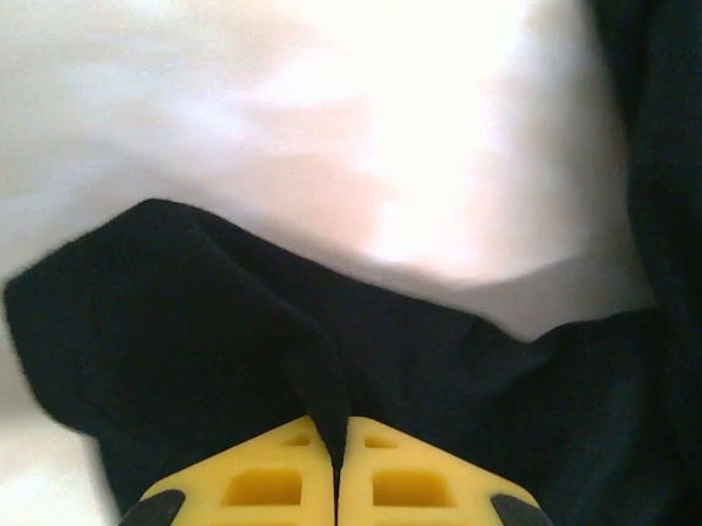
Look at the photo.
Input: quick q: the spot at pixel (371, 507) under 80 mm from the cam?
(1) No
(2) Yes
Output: (2) Yes
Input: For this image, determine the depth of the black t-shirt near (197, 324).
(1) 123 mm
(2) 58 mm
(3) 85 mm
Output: (1) 123 mm
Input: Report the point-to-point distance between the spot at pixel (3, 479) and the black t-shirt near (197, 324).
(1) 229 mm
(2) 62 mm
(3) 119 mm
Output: (2) 62 mm
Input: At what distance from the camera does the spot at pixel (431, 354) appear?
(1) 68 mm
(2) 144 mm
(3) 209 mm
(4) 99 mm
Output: (2) 144 mm
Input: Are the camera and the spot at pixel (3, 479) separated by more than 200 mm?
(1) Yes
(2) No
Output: (2) No
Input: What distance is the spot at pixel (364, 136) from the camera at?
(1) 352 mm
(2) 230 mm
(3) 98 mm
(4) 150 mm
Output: (4) 150 mm
